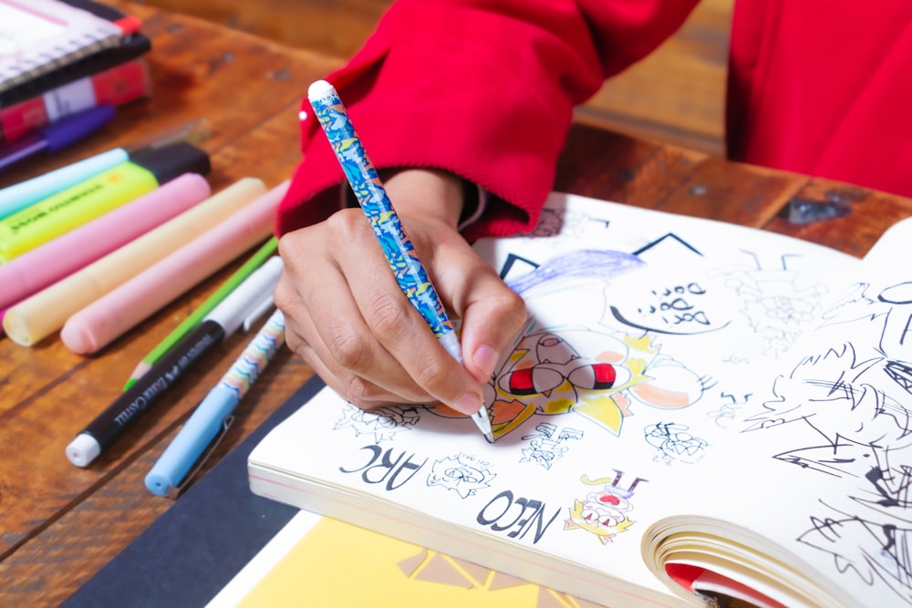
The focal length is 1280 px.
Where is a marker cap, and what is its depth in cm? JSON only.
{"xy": [172, 160], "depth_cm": 56.6}
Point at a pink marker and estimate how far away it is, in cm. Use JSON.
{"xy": [170, 276], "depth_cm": 50.9}
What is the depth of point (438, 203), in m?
0.500
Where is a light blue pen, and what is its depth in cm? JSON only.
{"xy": [387, 222], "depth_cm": 41.6}
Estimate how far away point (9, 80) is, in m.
0.560
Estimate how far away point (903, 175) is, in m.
0.613
